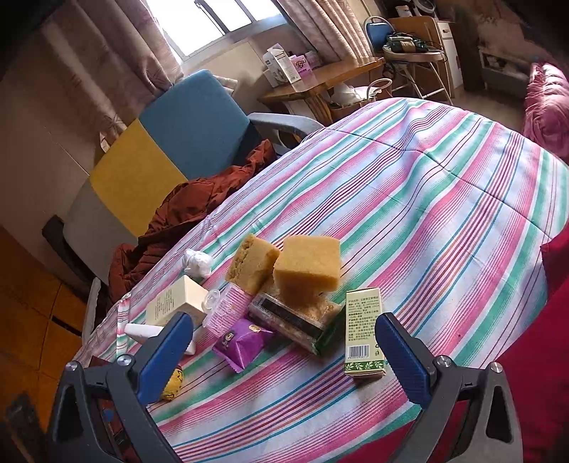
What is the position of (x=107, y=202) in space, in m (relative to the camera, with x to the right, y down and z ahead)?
(-0.834, -0.226, 0.776)

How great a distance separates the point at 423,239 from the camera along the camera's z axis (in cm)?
19.9

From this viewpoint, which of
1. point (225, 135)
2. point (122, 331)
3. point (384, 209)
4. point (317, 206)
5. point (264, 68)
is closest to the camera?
point (384, 209)

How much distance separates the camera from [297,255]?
0.22 meters

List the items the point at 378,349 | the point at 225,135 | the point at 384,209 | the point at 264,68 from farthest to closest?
the point at 264,68 → the point at 225,135 → the point at 384,209 → the point at 378,349

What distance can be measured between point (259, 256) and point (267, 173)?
0.25 m

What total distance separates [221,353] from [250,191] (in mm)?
317

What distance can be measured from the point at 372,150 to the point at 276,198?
193mm

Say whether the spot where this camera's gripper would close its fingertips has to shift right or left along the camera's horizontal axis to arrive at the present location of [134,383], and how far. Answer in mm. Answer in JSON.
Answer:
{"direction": "left", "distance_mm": 55}

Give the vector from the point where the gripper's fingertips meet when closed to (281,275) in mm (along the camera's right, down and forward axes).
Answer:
(-3, -11, 87)

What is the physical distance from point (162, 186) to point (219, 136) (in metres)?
0.34

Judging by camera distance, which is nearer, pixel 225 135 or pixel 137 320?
pixel 137 320

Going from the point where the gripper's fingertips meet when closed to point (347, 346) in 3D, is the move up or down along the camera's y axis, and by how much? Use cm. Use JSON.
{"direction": "down", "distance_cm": 4.0}

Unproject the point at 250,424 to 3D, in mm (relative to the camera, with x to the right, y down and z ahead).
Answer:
(-34, 181, 173)

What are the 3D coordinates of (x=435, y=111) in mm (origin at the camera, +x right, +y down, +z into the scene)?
(328, -298, 317)

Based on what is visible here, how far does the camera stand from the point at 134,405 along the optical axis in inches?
1.64

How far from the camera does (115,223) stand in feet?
2.73

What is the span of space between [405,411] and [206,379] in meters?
0.23

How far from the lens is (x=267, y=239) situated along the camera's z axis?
0.33m

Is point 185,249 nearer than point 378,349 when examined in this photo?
No

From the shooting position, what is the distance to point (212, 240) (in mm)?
396

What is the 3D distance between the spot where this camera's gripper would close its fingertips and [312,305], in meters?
0.09

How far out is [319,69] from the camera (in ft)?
2.97

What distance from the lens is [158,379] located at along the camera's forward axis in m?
0.07

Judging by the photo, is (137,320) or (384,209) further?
(137,320)

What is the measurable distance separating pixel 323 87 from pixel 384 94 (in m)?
0.39

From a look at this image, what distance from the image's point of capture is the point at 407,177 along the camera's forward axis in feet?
0.86
